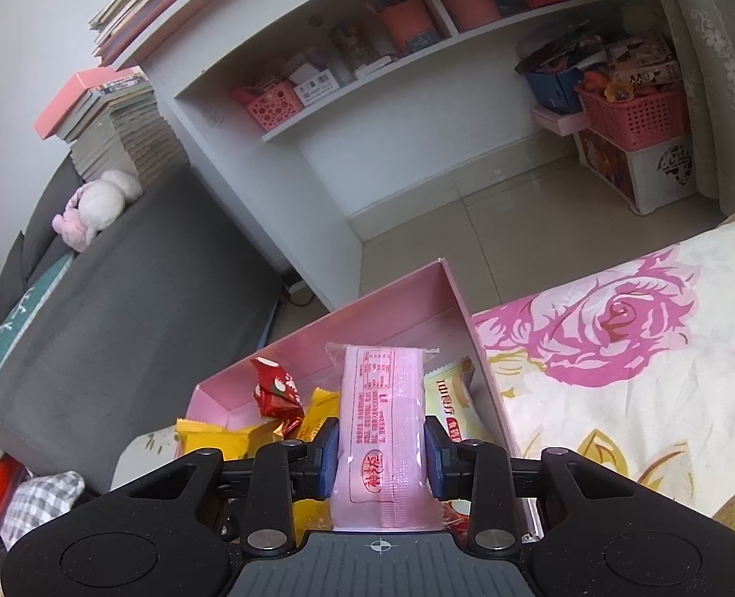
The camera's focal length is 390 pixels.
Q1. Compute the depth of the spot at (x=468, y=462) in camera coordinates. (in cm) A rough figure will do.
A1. about 9 cm

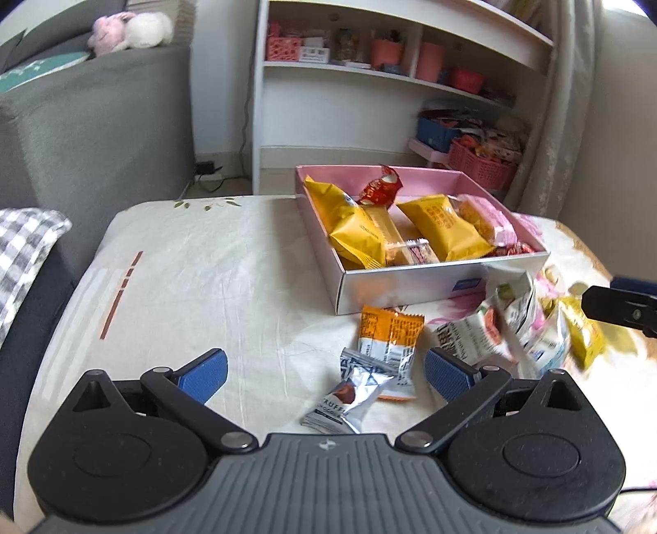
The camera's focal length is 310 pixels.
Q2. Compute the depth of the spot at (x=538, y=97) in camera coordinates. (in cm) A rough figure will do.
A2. about 76 cm

